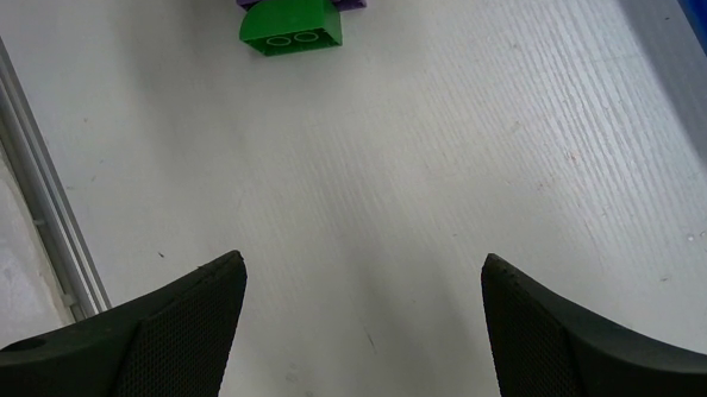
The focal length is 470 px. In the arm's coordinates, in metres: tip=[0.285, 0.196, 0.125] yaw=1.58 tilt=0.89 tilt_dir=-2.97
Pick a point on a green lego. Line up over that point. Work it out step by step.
Green lego: at (300, 21)
Going straight down, the gripper lands at: (412, 240)
Gap right in the image ~ -0.054 m
Gap up in the image ~ 0.114 m
Image right, in the arm's axes = (cos(yaw), sin(yaw)) = (cos(1.58), sin(1.58)) = (-0.009, 1.000)
Image up, in the arm's axes = (-sin(yaw), cos(yaw)) = (-1.000, -0.009)
Move = gap right * image right + gap up * image up = -0.054 * (-0.009, 1.000) + 0.114 * (-1.000, -0.009) = (-0.114, -0.055) m
Goal = tip + move = (0.285, 0.196) + (-0.114, -0.055) = (0.171, 0.141) m
Distance to move = sqrt((-0.114)**2 + (-0.055)**2) = 0.127 m
Lined up already (within 0.02 m)? 0.127 >= 0.02, so no
